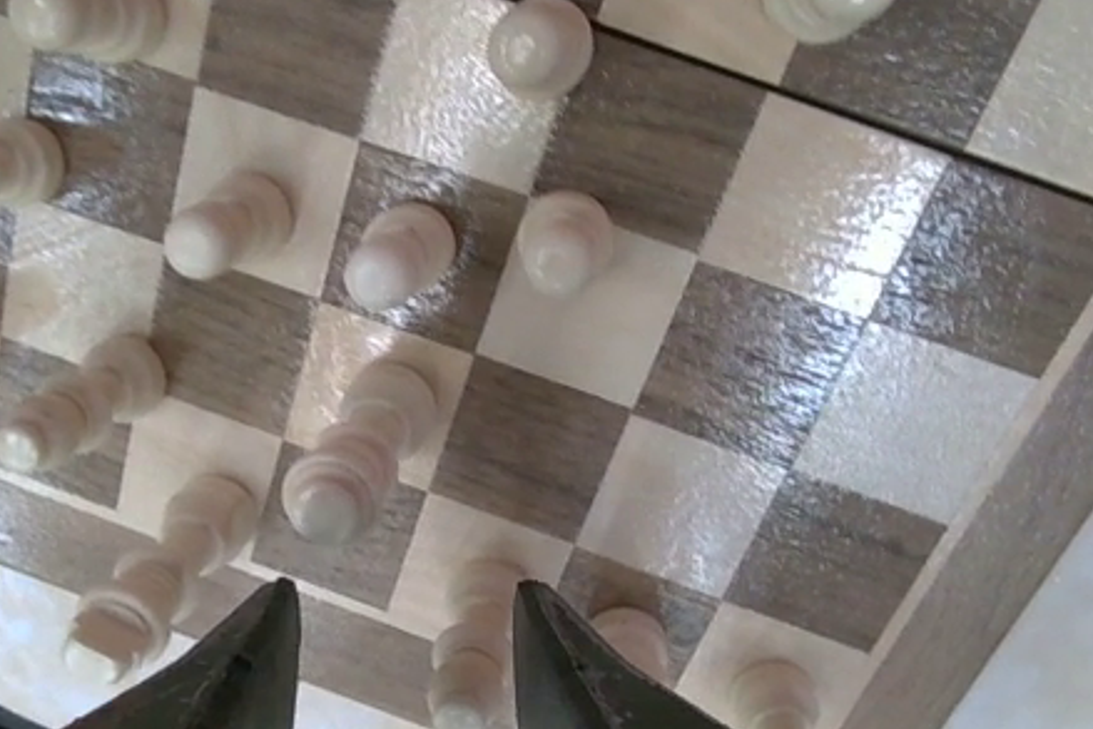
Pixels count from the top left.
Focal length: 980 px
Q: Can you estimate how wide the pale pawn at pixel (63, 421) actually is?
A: Around 1.2 centimetres, I'd say.
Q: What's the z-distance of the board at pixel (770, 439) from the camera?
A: 17.6 centimetres or so.
